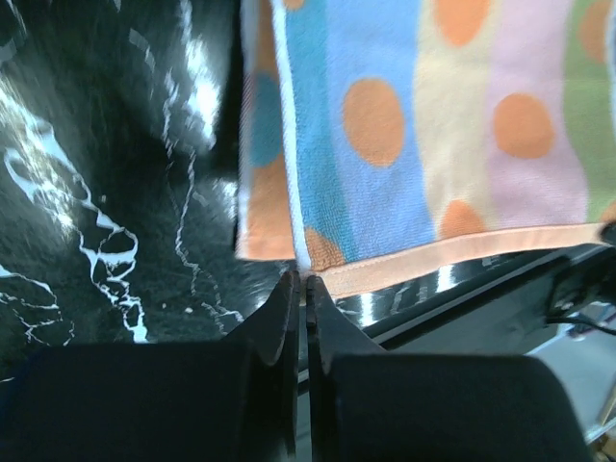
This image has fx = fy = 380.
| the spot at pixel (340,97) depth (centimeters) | 19 |
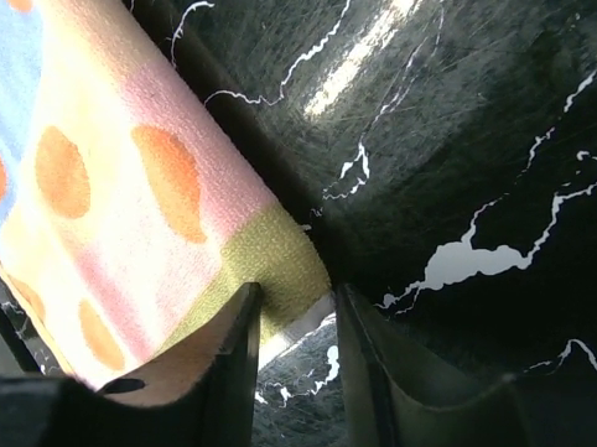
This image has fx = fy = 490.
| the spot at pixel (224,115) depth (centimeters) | 16 |
